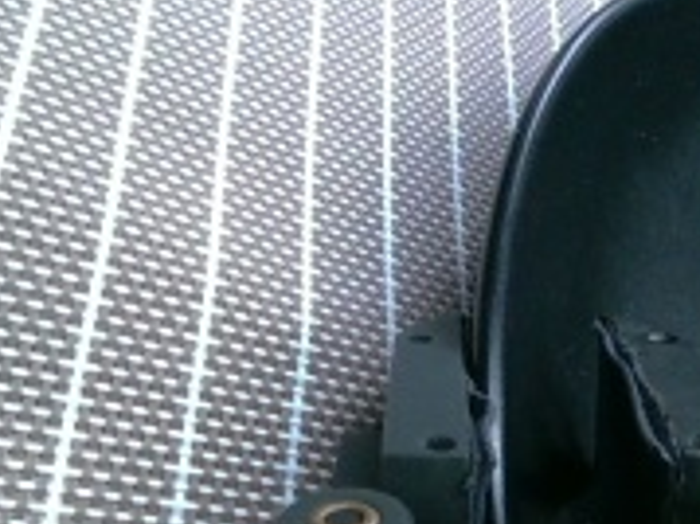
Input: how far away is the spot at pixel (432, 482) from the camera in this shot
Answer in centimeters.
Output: 7.2 centimeters.
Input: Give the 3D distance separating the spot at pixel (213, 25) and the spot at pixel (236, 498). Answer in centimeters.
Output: 7.0 centimeters.
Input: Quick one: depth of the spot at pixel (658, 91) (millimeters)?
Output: 163 millimeters.
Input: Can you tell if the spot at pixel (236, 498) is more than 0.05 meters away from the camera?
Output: Yes.
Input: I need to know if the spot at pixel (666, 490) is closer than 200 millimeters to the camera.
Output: Yes.
